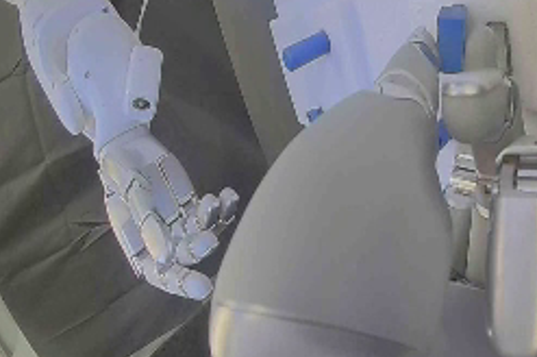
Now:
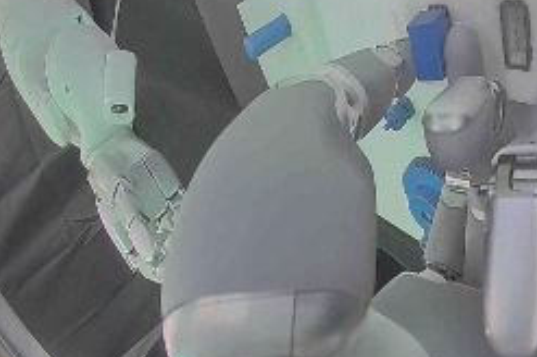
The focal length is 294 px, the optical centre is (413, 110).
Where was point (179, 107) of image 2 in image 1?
[192, 125]
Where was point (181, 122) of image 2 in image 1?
[193, 140]
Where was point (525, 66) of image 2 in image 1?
out of view
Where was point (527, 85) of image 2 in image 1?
out of view
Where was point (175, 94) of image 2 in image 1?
[188, 111]
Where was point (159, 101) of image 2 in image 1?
[173, 116]
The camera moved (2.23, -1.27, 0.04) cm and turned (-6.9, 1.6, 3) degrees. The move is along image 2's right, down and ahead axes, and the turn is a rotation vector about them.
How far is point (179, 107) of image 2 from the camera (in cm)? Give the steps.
Match in image 1: (192, 125)
Lens distortion: too large to triangulate
Estimated depth ≈ 90.2 cm
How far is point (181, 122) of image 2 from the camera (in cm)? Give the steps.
Match in image 1: (193, 140)
Lens distortion: too large to triangulate
Estimated depth ≈ 92.3 cm
